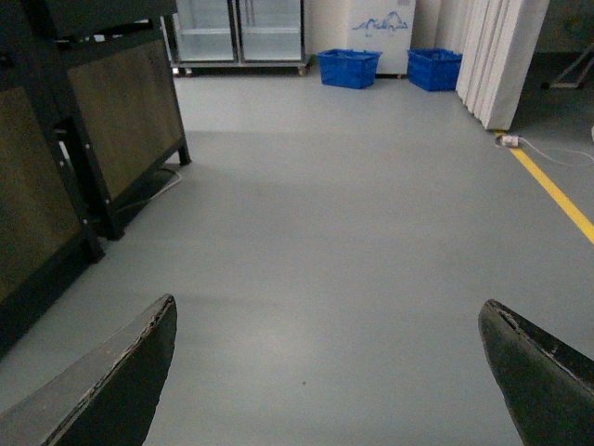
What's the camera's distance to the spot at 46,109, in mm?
Somewhere near 957 millimetres.
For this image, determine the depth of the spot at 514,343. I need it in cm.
Maybe 8.4 centimetres.
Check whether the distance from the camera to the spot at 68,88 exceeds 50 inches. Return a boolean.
false
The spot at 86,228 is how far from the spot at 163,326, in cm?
The distance is about 119.9 centimetres.
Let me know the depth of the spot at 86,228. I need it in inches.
I'd estimate 44.1 inches.
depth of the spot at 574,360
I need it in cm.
7.3 centimetres.
